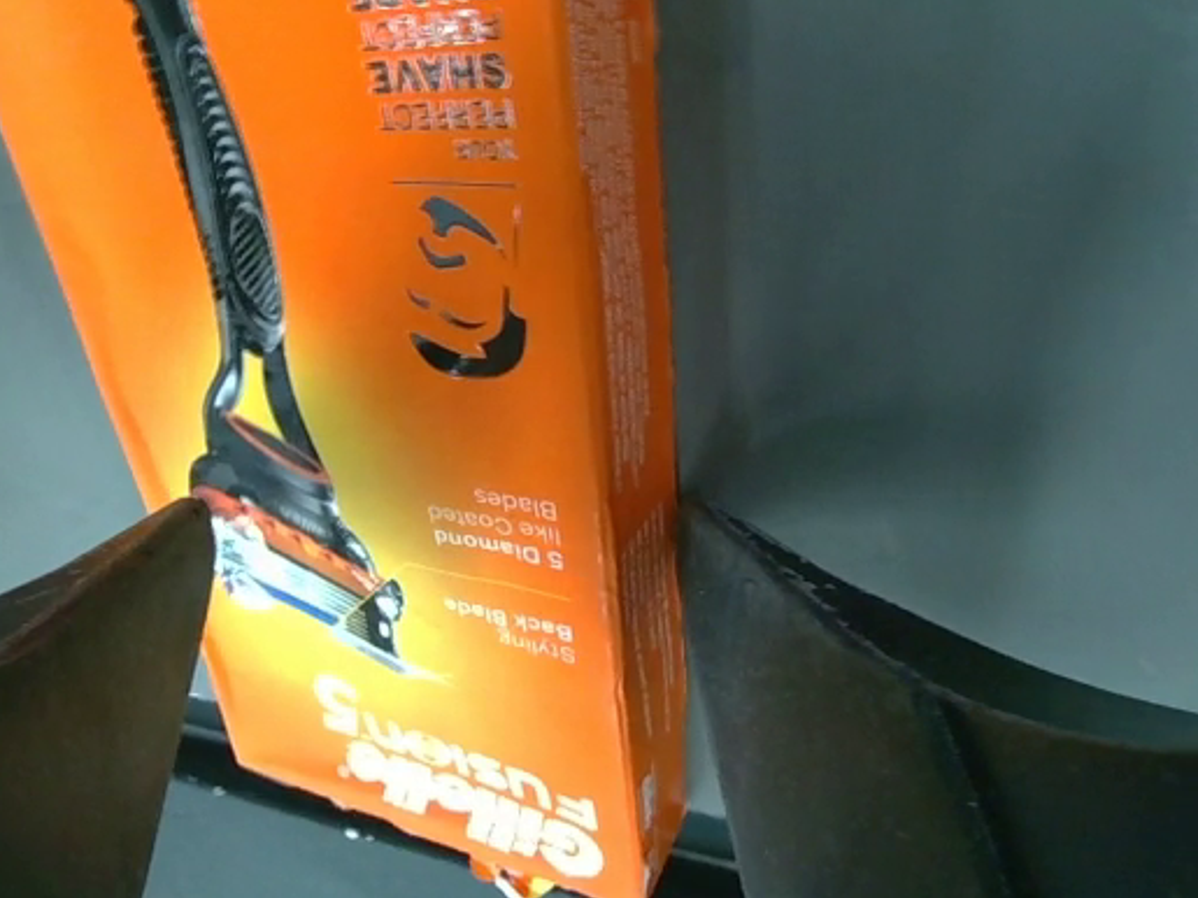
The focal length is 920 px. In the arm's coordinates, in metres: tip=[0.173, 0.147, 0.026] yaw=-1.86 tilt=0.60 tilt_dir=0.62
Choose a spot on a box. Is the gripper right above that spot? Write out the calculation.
Box: pixel (331, 129)
Where the gripper would land: (444, 517)
Offset right in the image ≈ -0.012 m
Offset up in the image ≈ 0.063 m
Image right, in the arm's axes = (cos(yaw), sin(yaw)) = (cos(-1.86), sin(-1.86)) = (-0.285, -0.958)
Image up, in the arm's axes = (-sin(yaw), cos(yaw)) = (0.958, -0.285)
Move = offset right * image right + offset up * image up = -0.012 * (-0.285, -0.958) + 0.063 * (0.958, -0.285) = (0.064, -0.006) m
Target = tip + move = (0.173, 0.147) + (0.064, -0.006) = (0.237, 0.141) m
Distance to move = sqrt(0.064^2 + (-0.006)^2) = 0.064 m
Lined up (within 0.02 m)? 0.064 >= 0.02, so no
